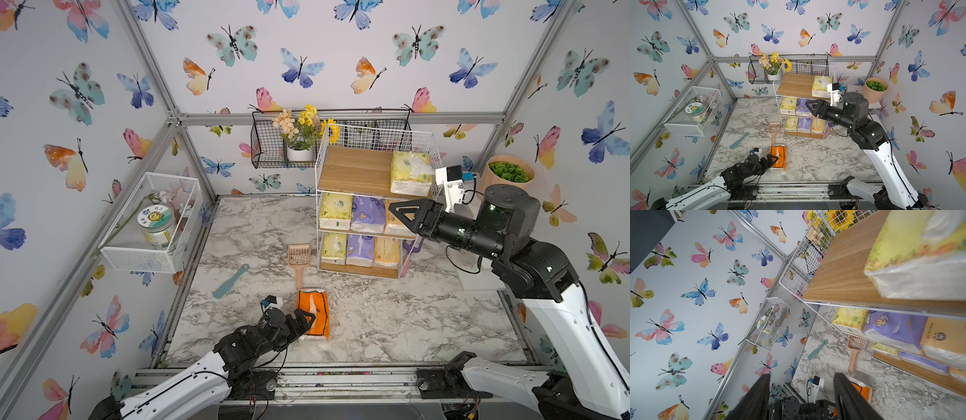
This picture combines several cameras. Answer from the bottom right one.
Measured sideways from the fingers, the position of the yellow-green pack at (913, 246) is 82 millimeters right.
Along the camera's viewing axis, the yellow-green pack at (913, 246) is 84 millimeters out.
